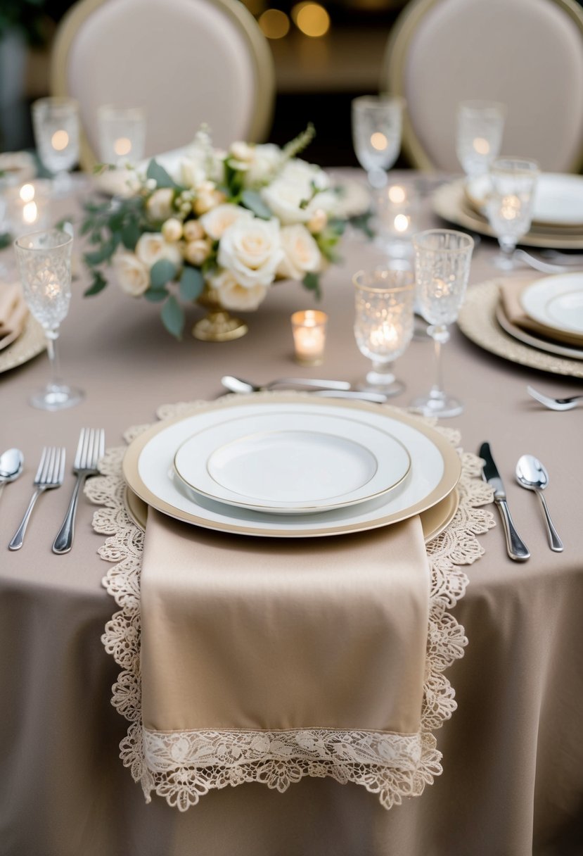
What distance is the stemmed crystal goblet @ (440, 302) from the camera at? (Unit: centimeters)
147.9 cm

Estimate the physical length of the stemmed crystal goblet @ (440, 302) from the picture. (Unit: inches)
7.7 in

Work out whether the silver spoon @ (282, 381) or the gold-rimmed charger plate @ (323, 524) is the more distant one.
The silver spoon

